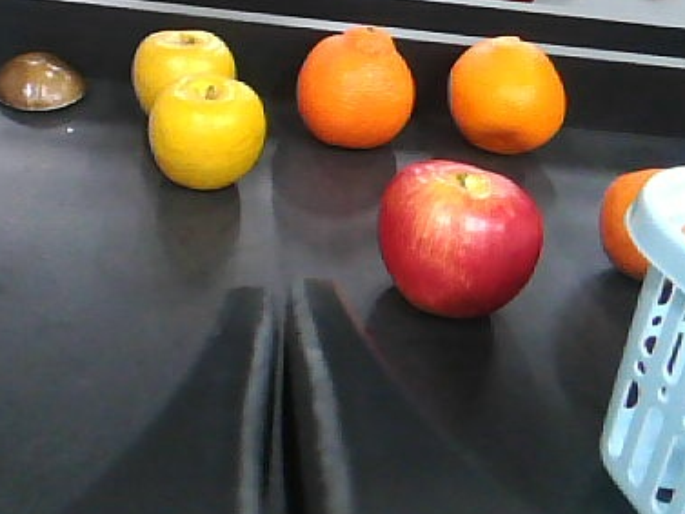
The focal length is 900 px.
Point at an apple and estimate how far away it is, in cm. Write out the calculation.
Pixel: (458, 226)
Endpoints: (378, 238), (542, 238)
Size in pixels = 542 − 378 = 164 px
Actual size ≈ 9.4 cm
Distance = focal length × actual size / size in pixels = 900 × 9.4 / 164 = 51.6 cm
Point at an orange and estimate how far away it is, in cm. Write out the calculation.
Pixel: (353, 86)
Endpoints: (327, 37), (381, 144)
Size in pixels = √((381 − 327)² + (144 − 37)²) = 120 px
Actual size ≈ 9.5 cm
Distance = focal length × actual size / size in pixels = 900 × 9.5 / 120 = 71.2 cm
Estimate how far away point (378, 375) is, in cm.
9.3
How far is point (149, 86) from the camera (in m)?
0.68
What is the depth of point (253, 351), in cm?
9.6
